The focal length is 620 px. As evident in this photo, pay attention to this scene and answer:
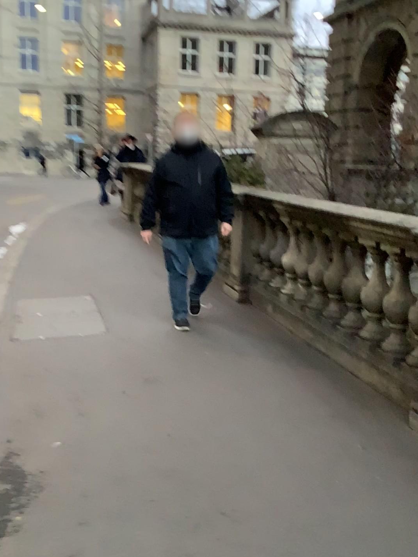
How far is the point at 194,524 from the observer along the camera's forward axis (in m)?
2.43

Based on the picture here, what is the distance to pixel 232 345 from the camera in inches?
183

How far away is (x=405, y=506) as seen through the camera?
255 cm

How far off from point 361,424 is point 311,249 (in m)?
1.72

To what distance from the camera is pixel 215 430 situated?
3.22 m

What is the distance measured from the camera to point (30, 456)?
2943mm

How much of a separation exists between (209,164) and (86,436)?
254cm

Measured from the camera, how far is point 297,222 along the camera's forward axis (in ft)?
16.1

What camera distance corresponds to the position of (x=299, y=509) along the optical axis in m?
2.53

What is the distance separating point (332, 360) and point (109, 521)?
7.37 feet

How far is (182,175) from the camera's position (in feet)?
15.9

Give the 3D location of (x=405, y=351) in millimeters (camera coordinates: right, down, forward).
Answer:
(1147, 426, 3620)

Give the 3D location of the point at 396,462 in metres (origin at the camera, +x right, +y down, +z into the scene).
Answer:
(0.88, 0.86, 2.90)

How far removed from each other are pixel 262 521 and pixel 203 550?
11.4 inches

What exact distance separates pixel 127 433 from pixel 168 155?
2.45 meters

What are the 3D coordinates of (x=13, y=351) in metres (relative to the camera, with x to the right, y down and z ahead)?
(-1.41, 0.53, 4.46)

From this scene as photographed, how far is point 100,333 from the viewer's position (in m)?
4.88
